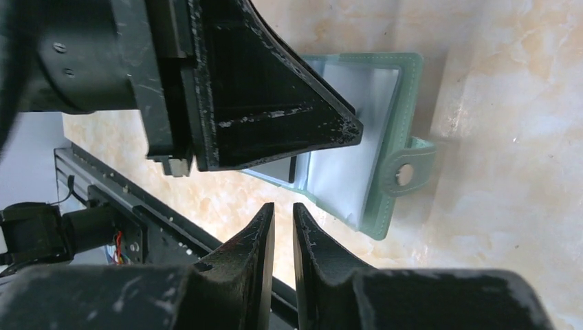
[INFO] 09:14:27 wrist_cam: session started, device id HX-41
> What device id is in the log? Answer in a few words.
HX-41
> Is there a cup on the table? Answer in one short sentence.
No, there is no cup on the table.
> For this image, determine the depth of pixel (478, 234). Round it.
Looks like 16 cm.
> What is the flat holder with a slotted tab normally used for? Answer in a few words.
Holding a card or badge
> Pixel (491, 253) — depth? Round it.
It's 16 cm away.
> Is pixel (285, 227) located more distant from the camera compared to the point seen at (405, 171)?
Yes.
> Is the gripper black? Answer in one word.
Yes
